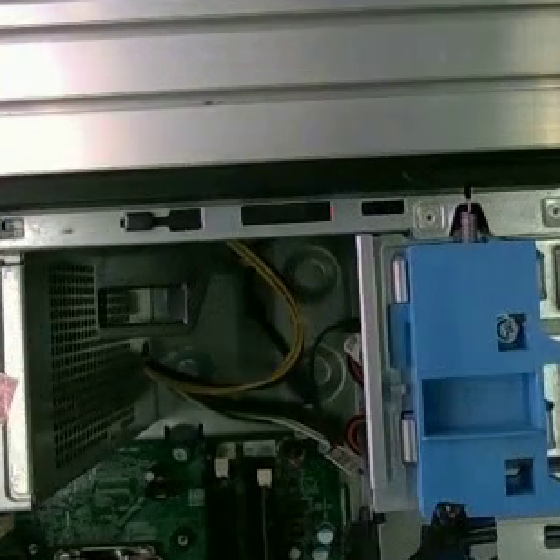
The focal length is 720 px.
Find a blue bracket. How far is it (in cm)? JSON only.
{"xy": [473, 350], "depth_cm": 21.2}
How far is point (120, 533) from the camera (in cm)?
35.8
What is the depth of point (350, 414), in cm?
36.6
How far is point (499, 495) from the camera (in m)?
0.211
